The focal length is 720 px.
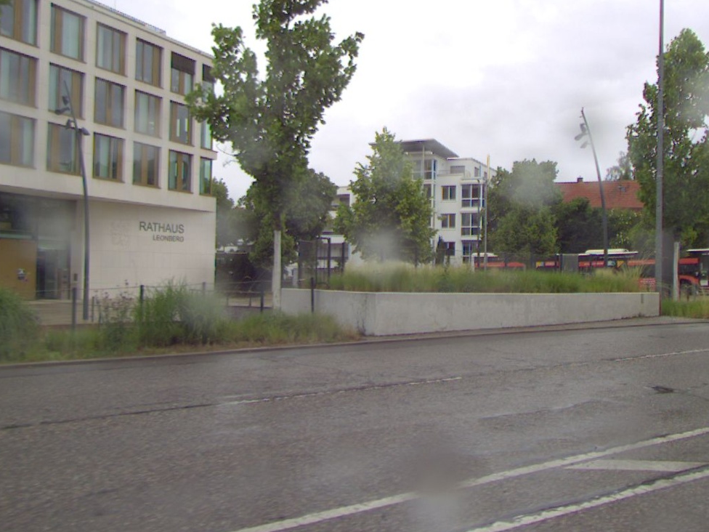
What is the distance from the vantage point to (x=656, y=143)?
767 inches

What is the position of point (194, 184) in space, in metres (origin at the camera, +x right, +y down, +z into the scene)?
(-11.56, -5.68, 51.57)

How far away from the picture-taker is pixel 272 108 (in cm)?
1249

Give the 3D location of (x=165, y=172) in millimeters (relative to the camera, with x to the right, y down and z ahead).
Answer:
(-13016, -6190, 49379)

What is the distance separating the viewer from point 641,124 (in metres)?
21.0

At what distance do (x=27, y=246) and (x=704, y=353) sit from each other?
135ft

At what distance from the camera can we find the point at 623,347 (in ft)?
38.4

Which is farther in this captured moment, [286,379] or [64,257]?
[64,257]

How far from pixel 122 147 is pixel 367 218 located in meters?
22.9

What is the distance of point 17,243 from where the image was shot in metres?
42.8

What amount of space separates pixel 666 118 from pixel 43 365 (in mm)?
17689

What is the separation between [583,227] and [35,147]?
144ft

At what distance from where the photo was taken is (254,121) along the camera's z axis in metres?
12.7

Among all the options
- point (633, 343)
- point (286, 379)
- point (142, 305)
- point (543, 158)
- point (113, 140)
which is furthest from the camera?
point (543, 158)

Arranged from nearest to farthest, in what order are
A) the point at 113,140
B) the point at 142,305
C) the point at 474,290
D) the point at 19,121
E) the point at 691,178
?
the point at 142,305 < the point at 474,290 < the point at 691,178 < the point at 19,121 < the point at 113,140

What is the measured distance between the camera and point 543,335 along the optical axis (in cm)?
1302

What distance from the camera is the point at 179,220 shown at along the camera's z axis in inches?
2015

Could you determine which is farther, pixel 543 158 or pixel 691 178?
pixel 543 158

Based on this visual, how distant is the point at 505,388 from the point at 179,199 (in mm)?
44757

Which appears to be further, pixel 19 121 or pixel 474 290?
pixel 19 121

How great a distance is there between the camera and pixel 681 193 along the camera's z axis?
20.0 m

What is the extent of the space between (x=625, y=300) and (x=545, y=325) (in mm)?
4426

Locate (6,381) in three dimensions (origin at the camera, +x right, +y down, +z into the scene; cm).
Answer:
(-390, 125, 804)
